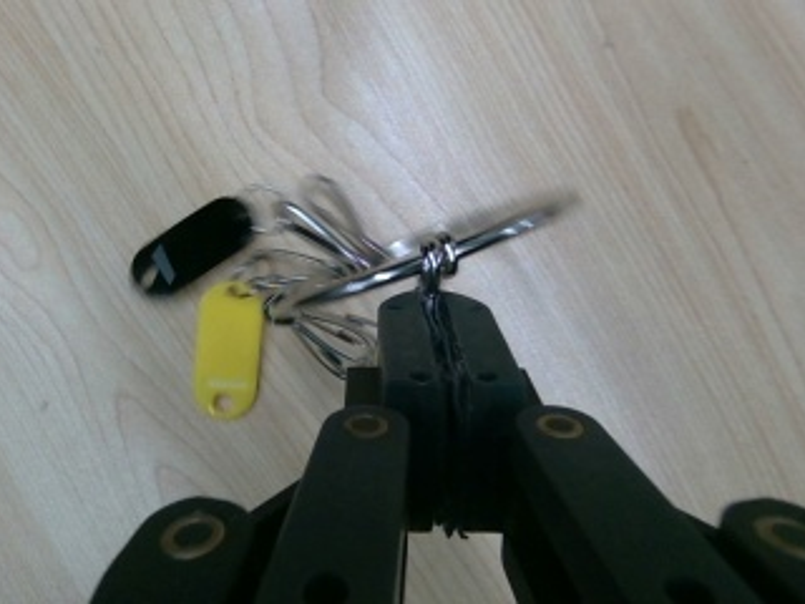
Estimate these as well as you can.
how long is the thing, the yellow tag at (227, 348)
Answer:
~4.7 centimetres
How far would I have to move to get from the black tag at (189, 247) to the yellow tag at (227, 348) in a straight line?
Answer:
~3.7 centimetres
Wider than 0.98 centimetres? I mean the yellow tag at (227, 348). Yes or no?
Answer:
Yes
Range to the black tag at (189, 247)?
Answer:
~18.8 centimetres
